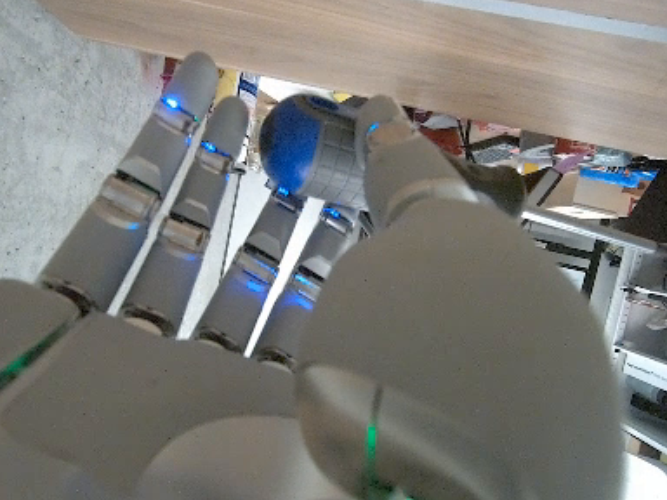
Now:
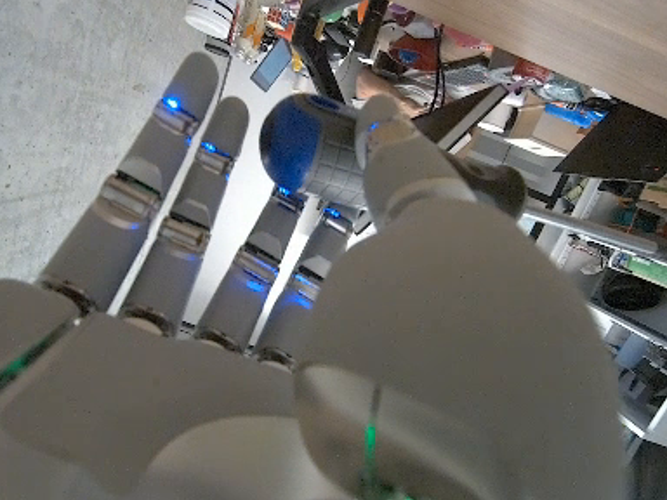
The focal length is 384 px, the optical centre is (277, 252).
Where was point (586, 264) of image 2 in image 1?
[651, 319]
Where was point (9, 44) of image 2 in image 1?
[27, 213]
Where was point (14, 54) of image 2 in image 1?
[33, 222]
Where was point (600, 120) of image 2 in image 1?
[651, 180]
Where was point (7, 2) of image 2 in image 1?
[25, 174]
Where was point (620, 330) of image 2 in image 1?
out of view
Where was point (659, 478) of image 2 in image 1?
out of view
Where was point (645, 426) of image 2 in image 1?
out of view
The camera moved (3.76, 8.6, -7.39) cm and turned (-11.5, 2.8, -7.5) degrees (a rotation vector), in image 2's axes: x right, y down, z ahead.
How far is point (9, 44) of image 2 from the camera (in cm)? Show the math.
Same point in image 1: (27, 213)
Lens distortion: small, but non-square pixels can throw off triangulation
Estimated depth ≈ 59.8 cm
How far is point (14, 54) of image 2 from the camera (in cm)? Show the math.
Same point in image 1: (33, 222)
Lens distortion: small, but non-square pixels can throw off triangulation
Estimated depth ≈ 61.5 cm
